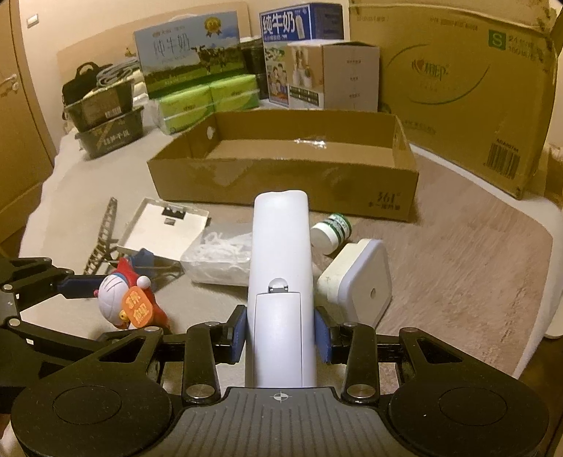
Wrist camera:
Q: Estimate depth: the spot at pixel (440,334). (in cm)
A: Depth: 18.2cm.
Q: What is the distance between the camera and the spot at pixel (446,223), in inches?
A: I'd estimate 11.2in.
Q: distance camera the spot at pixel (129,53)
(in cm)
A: 114.3cm from the camera.
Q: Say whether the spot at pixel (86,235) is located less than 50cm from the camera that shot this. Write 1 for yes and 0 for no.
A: 1
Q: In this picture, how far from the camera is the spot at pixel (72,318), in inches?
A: I'd say 8.6in.
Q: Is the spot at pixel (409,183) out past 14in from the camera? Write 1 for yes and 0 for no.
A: 0
